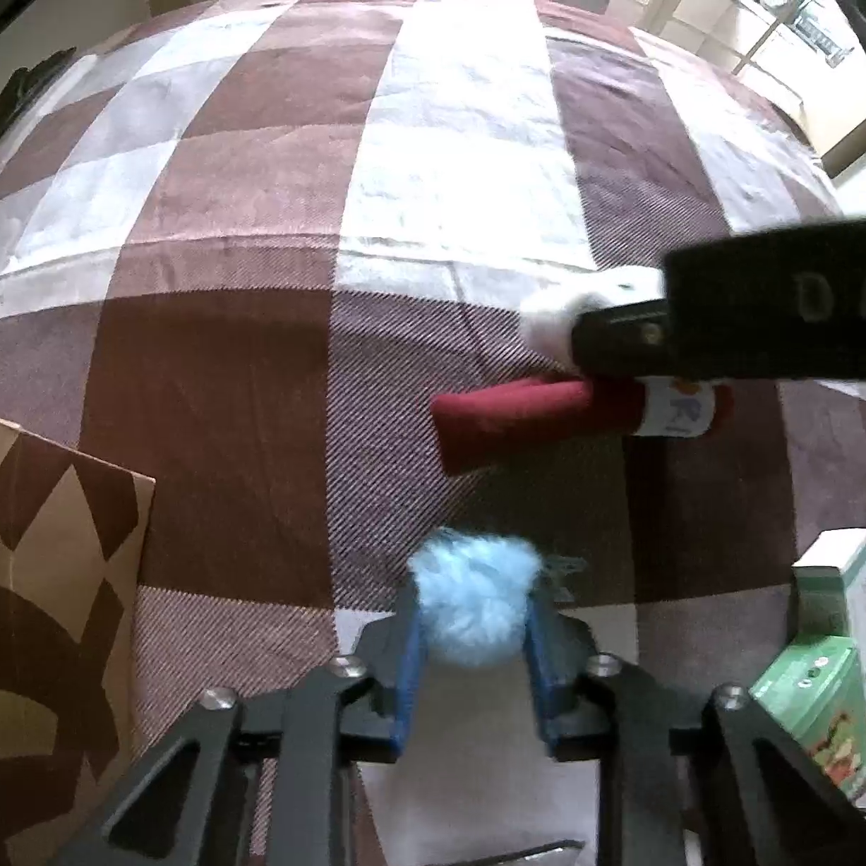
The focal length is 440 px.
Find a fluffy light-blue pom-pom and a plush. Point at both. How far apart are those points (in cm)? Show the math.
Fluffy light-blue pom-pom: at (473, 600), depth ≈ 10.6 cm
Plush: at (556, 317), depth ≈ 12.2 cm
Offset across the image ≈ 8.2 cm
Depth offset = 12.2 − 10.6 = 1.6 cm
Straight-line distance = √(offset across the image² + depth offset²) = √(8.2² + 1.6²) = 8.4 cm
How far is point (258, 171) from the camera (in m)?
0.136
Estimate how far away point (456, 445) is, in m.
0.120
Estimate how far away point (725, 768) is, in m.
0.051
